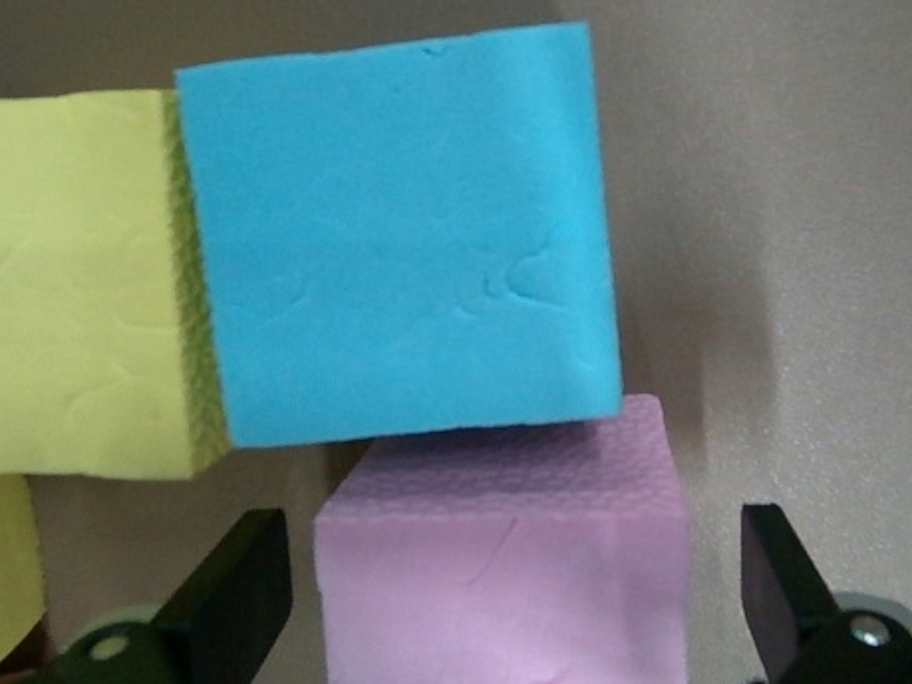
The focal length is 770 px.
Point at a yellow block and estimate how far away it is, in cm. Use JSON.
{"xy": [46, 281], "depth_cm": 11.2}
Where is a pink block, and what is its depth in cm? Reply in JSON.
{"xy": [505, 571], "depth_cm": 11.7}
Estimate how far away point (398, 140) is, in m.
0.107
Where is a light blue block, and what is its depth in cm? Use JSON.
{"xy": [394, 233], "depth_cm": 10.9}
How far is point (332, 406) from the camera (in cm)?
11.2
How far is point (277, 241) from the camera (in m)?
0.109
